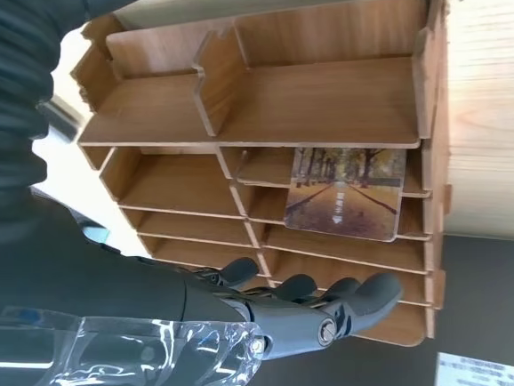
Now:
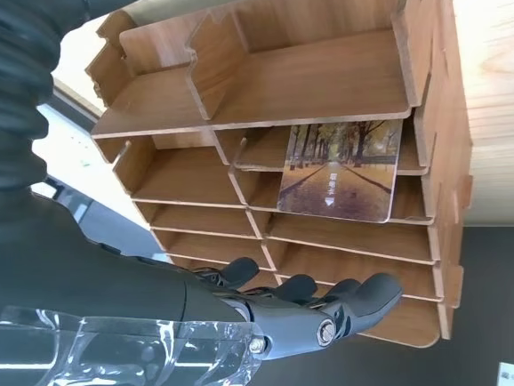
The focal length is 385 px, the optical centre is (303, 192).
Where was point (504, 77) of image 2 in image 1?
[469, 126]
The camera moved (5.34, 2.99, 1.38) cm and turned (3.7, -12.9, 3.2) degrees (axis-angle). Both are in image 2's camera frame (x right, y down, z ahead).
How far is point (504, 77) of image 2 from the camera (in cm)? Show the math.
In image 1: (469, 126)
Lens distortion: small
With the camera's turn undone = (469, 126) rotated by (-3.7, 12.9, -3.2) degrees = (578, 131)
Shift in x = 578 − 504 = 74 px
Pixels from centre = 578 − 303 = 275 px
Depth = (focal length × move right − pixels from centre × move ahead) / shift = (385 × 5.34 − 275 × 1.38) / 74 = (2055.9 − 379.5) / 74 = 1676.4 / 74 = 22.7 cm
